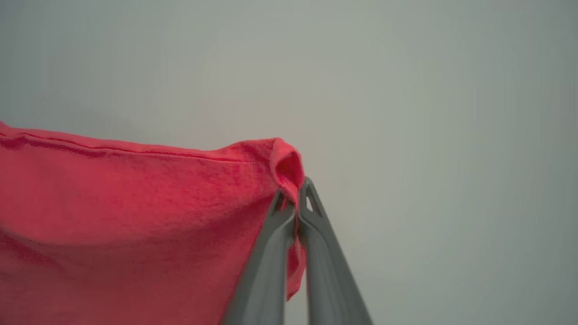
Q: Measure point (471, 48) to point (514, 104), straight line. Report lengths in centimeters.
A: ~9.4 cm
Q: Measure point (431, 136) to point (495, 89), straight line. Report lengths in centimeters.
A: ~10.4 cm
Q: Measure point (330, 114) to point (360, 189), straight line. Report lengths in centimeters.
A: ~11.9 cm
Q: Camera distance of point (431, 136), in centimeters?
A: ~29.2 cm
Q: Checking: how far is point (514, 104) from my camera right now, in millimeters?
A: ~281 mm
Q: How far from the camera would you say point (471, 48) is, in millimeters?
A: ~283 mm
